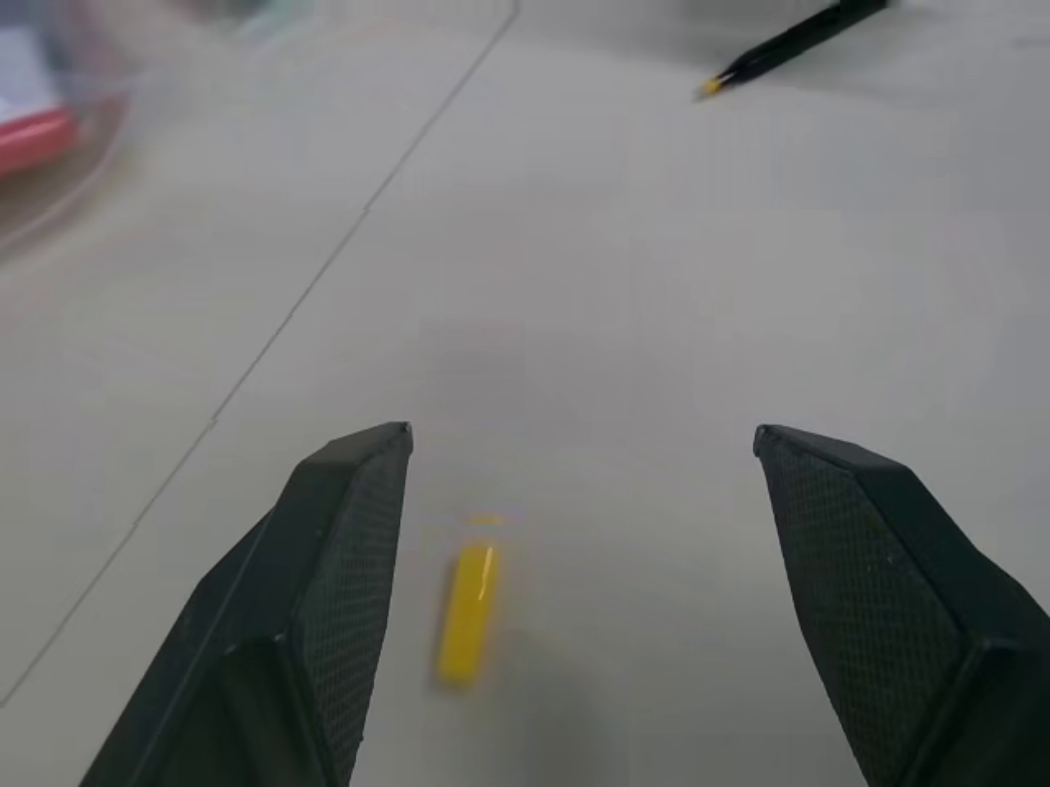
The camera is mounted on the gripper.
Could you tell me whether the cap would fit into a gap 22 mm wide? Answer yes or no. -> yes
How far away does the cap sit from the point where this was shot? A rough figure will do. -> roughly 167 mm
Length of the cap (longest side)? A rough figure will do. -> roughly 36 mm
